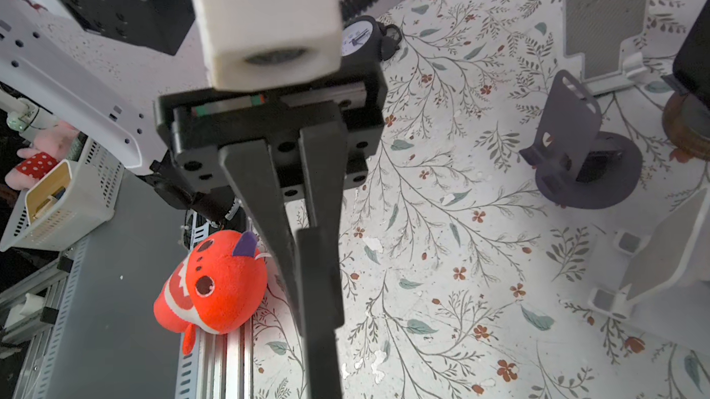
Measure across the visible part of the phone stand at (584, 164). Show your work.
Physical size ≈ 10.3 cm
Edges: (542, 115), (617, 202)
Size in pixels = √((617 - 542)² + (202 - 115)²) = 115 px
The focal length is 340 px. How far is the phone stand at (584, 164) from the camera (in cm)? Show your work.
Depth = focal length · physical size / size in pixels = 340 · 10.3 / 115 = 30.5 cm
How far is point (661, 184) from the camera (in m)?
0.298
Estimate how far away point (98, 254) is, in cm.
72.4
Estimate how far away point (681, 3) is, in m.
0.355
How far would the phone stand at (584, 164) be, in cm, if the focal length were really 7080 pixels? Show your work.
Depth = focal length · physical size / size in pixels = 7080 · 10.3 / 115 = 634.1 cm
